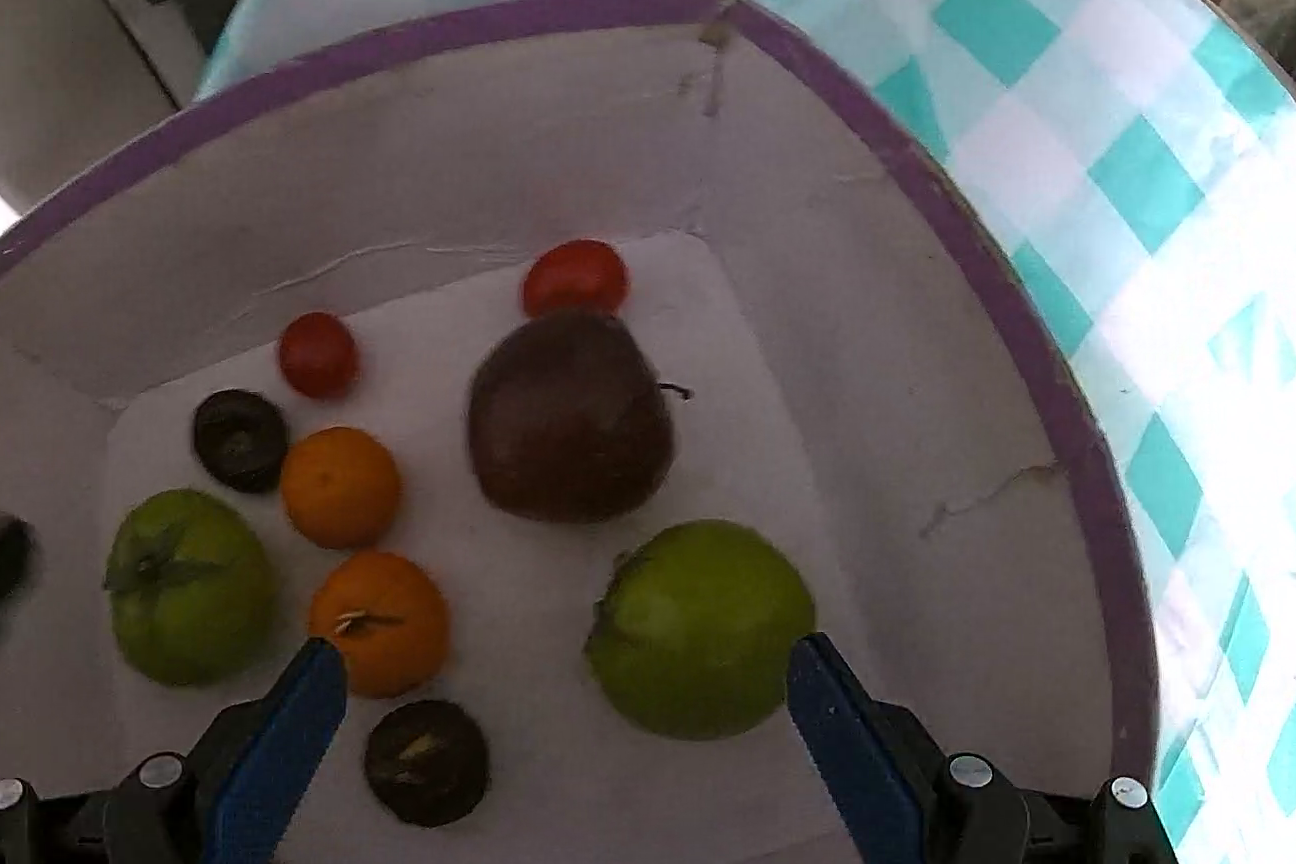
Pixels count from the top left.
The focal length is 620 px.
Quick check: width of the dark brown wrinkled fruit at (x=567, y=420)?
=> about 5.5 centimeters
How much distance lies between the dark brown wrinkled fruit at (x=567, y=420) and the small dark round fruit at (x=423, y=750), point to point?
=> about 10.2 centimeters
